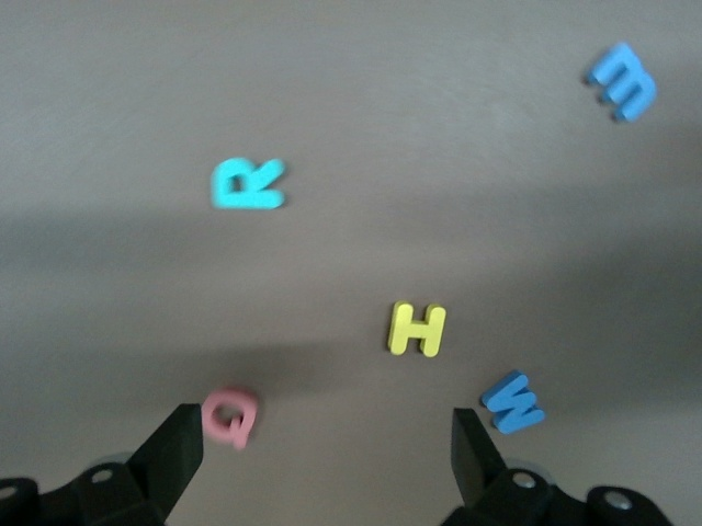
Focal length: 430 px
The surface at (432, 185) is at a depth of 242 mm.
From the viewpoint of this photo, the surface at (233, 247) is 235 mm away.
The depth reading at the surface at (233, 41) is 211 mm.
